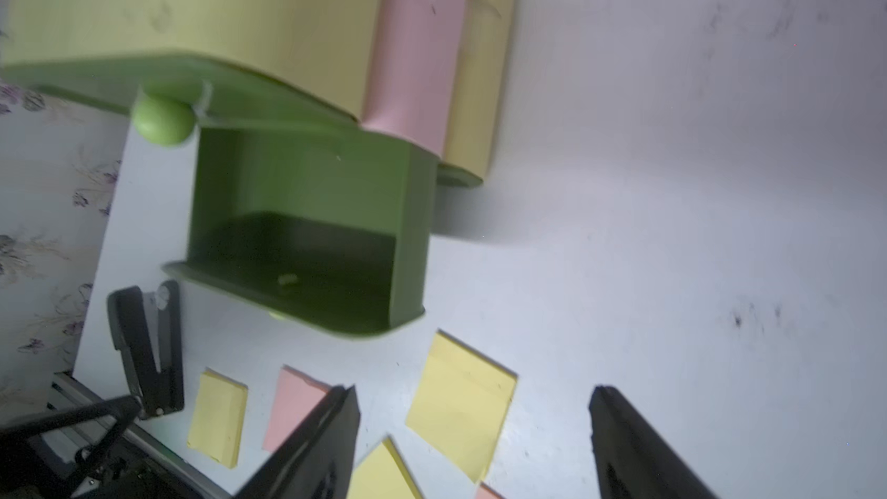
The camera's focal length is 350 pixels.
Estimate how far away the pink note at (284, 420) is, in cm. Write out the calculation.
Actual span ~ 8.5 cm
Edge pixels: (270, 451), (306, 376)
Span in pixels = sqrt((306 - 270)**2 + (451 - 376)**2) = 83 px
Depth = focal length * actual span / span in pixels = 350 * 8.5 / 83 = 35.8 cm
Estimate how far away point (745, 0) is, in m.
0.245
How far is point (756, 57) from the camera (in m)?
0.238
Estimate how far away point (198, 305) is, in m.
0.441
